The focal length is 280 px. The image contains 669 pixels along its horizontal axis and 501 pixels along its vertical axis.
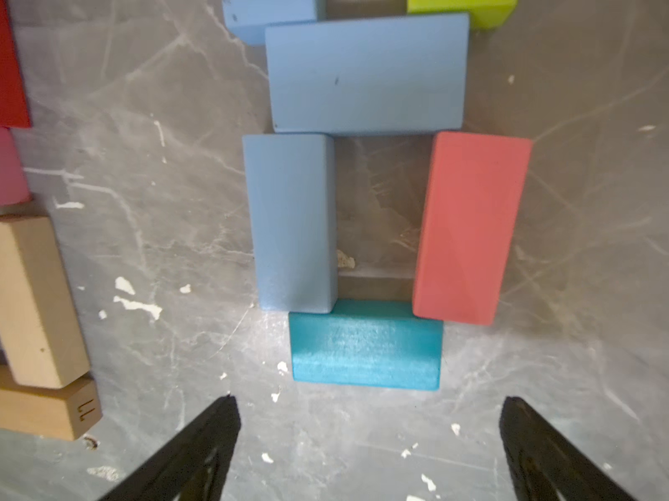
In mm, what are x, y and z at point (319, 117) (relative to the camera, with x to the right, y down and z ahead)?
(-4, -40, 92)

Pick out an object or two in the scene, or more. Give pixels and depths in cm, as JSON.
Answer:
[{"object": "teal brick", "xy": [365, 348], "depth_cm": 10.9}]

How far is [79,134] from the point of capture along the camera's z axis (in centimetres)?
12.5

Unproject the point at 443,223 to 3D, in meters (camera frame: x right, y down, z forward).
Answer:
(0.037, -0.009, 0.092)

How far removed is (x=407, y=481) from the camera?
139 millimetres

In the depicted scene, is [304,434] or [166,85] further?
[304,434]

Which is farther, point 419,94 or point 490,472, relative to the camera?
point 490,472

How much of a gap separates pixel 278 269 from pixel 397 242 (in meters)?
0.047

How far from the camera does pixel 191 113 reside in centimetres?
11.5

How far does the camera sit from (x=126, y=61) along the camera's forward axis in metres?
0.114

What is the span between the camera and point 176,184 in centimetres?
12.3

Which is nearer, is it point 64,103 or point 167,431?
point 64,103

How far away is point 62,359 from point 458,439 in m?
0.189

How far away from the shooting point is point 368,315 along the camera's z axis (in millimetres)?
107

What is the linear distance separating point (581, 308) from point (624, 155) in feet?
0.180

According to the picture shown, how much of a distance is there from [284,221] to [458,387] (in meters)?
0.101

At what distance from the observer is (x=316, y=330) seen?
0.111m

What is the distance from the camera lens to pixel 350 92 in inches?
3.50
